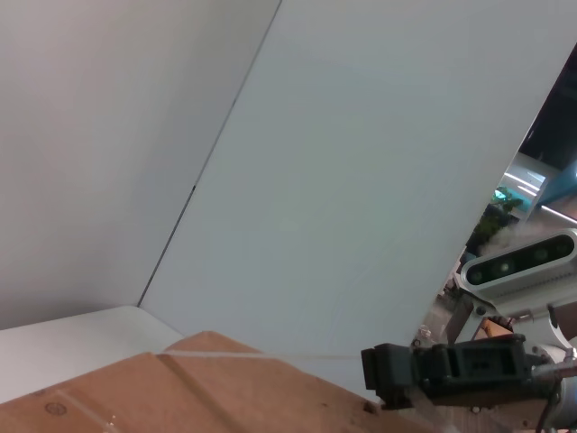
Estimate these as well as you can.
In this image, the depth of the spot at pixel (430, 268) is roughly 75.4cm.
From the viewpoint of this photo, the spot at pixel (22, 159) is 64.4cm away.
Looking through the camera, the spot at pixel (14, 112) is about 60.9cm away.
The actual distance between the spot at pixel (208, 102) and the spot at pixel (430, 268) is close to 41.0cm.
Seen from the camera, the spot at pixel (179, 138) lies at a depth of 83.2cm.
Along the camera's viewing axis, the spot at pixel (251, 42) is 84.9cm out.
